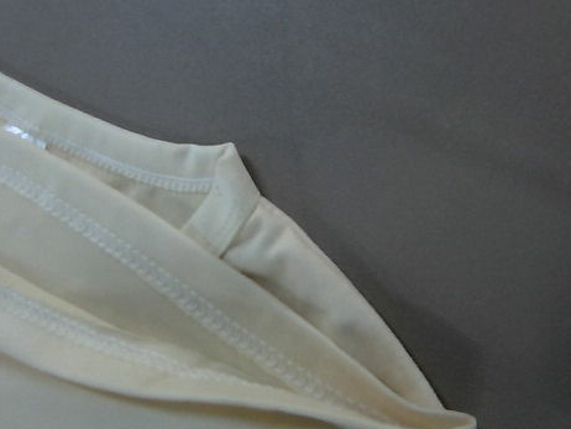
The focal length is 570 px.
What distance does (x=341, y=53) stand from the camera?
0.19 m

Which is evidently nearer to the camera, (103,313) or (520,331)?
(520,331)

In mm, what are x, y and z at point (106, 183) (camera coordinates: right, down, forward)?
(-64, -11, 210)

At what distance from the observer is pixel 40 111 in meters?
0.22

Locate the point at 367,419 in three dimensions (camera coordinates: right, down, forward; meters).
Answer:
(0.024, 0.059, 0.166)

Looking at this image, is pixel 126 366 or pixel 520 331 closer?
pixel 520 331

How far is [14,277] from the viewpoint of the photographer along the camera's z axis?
21.6 cm

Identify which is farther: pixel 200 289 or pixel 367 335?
pixel 200 289

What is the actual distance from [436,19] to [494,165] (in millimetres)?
51

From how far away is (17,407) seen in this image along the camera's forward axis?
21.1cm

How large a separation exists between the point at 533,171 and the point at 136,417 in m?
0.15

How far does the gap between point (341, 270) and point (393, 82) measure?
6.3 cm

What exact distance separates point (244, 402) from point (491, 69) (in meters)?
0.13

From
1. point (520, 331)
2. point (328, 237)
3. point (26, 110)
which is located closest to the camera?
point (520, 331)

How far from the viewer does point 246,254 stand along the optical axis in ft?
0.63

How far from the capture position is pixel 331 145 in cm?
18.6

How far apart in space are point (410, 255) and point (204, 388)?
79 millimetres

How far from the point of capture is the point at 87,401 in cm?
20.0

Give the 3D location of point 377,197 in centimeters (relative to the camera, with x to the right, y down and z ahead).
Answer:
(2.9, -0.5, 18.1)

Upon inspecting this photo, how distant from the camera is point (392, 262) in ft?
0.58

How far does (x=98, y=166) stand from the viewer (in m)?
0.21

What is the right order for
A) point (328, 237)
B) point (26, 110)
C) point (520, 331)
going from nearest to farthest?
point (520, 331)
point (328, 237)
point (26, 110)

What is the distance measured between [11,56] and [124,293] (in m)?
0.11
